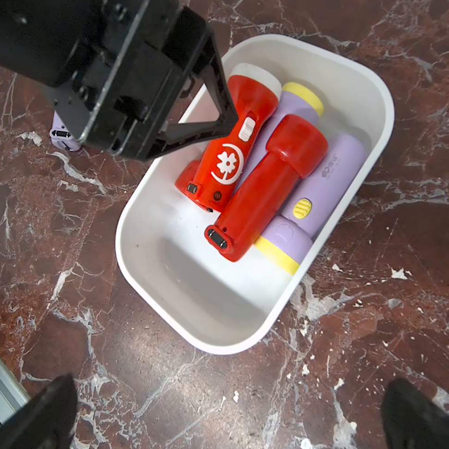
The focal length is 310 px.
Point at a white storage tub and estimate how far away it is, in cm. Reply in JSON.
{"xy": [219, 300], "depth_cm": 30.5}
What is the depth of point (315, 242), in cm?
22.7
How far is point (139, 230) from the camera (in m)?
0.31
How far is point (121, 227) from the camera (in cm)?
28.6
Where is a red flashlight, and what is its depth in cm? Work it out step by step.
Position in the image: (296, 144)
Endpoints: (219, 251), (312, 125)
Apparent span = √((312 − 219)² + (251 − 125)²) = 157 px
Actual span ≈ 11.9 cm
Distance from the camera = focal length × actual span / apparent span = 310 × 11.9 / 157 = 23.5 cm
